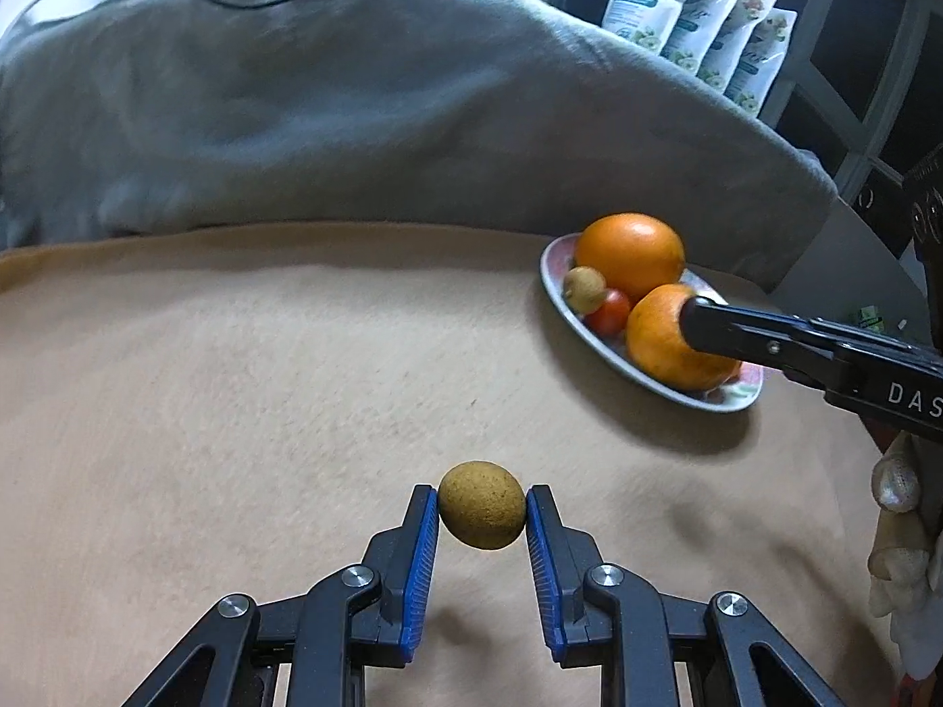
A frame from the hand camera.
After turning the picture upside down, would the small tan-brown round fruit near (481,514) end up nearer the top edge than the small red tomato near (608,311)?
yes

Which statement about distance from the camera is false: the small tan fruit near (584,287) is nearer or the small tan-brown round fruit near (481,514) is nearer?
the small tan fruit is nearer

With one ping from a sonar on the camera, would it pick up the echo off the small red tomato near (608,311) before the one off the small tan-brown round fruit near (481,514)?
no

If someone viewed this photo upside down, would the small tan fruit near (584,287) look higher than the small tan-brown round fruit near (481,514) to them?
no

